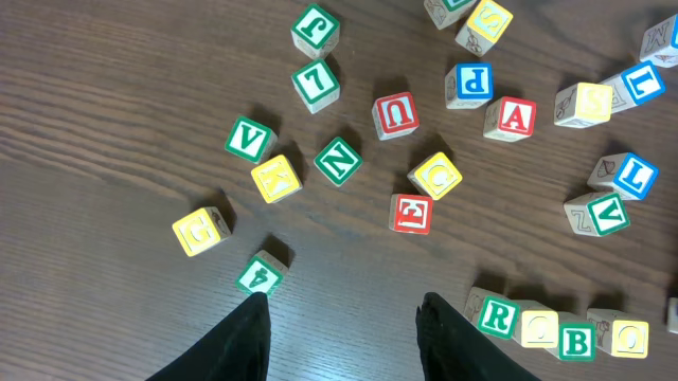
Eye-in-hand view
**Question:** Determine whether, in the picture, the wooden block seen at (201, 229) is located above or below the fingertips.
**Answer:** Above

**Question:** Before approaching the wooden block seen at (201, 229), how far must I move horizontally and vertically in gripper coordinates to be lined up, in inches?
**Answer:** Left by 4 inches and down by 3 inches

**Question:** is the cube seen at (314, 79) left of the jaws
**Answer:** Yes

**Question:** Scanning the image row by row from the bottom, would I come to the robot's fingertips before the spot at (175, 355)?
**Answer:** No

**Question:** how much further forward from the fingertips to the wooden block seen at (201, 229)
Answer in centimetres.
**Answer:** 16 centimetres

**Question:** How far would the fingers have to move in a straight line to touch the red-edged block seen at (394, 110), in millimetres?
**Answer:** 214 millimetres

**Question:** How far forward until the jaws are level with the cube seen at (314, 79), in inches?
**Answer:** 9 inches

